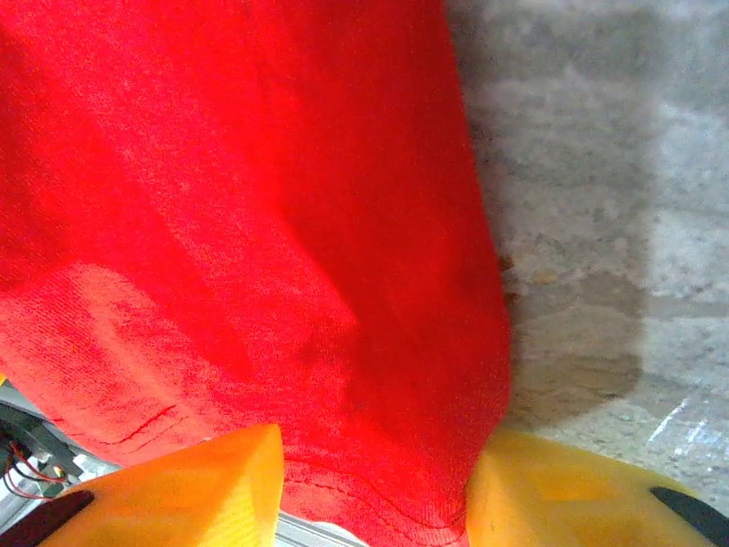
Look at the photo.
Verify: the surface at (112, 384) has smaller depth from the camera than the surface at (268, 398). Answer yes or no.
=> no
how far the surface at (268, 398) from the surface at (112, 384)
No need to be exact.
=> The surface at (112, 384) lies at a distance from the surface at (268, 398) of about 60 mm.
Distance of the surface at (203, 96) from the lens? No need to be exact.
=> Relative to the camera, the surface at (203, 96) sits at a depth of 64 mm.
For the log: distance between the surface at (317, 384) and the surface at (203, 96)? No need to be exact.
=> The surface at (203, 96) lies at a distance from the surface at (317, 384) of about 56 mm.
